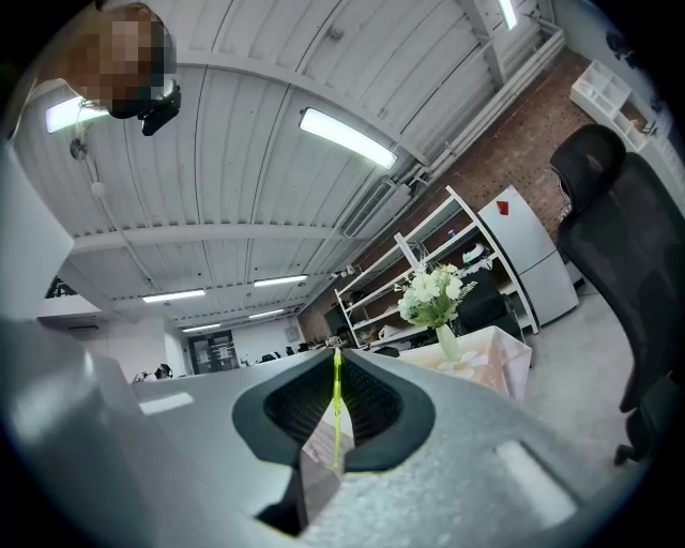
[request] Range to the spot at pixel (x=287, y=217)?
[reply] 241.0 cm
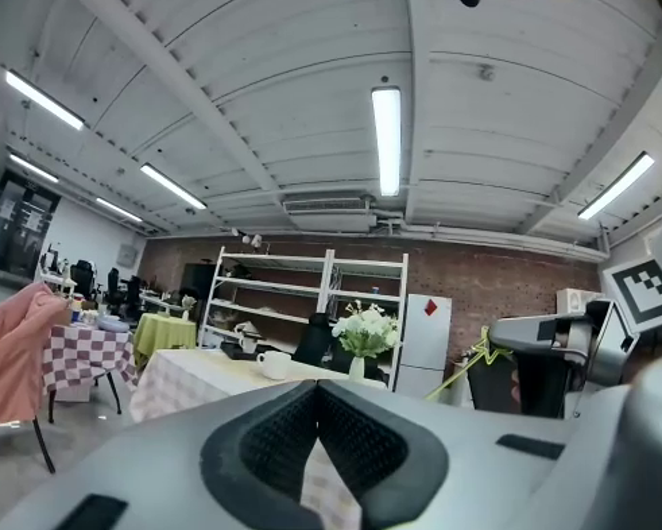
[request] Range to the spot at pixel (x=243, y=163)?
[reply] 223.7 cm
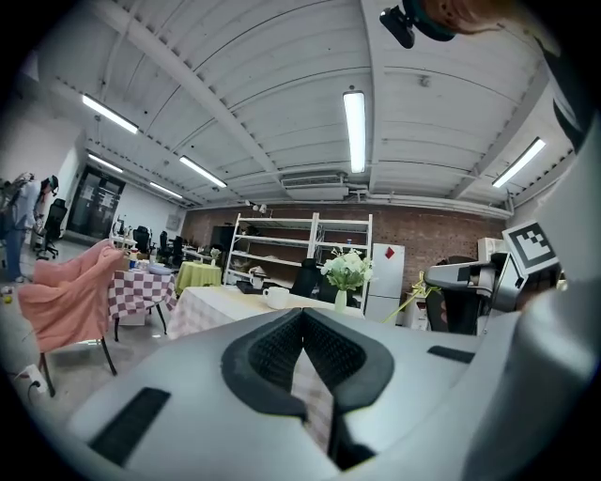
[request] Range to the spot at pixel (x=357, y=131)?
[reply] 128.4 cm
